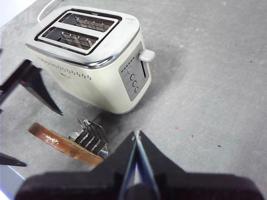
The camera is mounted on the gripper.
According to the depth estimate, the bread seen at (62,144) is 11.0 inches from the camera.
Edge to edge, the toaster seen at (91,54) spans 11.3 inches.
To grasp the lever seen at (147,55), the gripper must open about 1.1 inches.
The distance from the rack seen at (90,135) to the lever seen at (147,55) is 8.8 inches.
